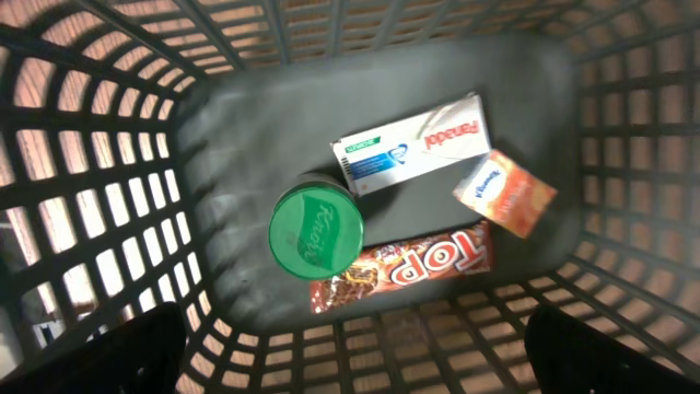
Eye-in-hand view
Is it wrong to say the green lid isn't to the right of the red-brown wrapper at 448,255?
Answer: No
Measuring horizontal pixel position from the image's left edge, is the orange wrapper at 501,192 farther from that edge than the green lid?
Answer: Yes
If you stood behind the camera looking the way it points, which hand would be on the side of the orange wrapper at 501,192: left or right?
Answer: Right
